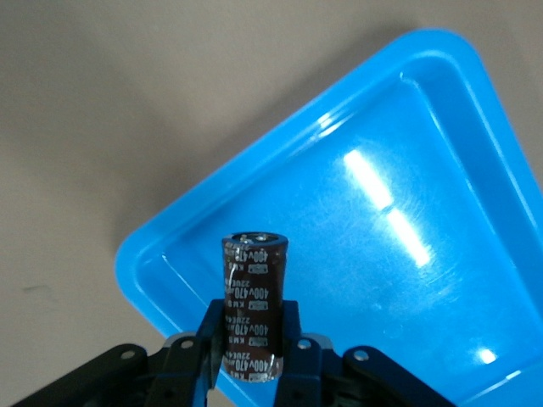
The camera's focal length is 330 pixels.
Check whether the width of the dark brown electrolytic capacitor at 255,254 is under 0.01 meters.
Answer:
No.
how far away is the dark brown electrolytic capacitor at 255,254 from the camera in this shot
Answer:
134 millimeters.
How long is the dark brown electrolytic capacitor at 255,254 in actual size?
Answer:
64 millimeters.
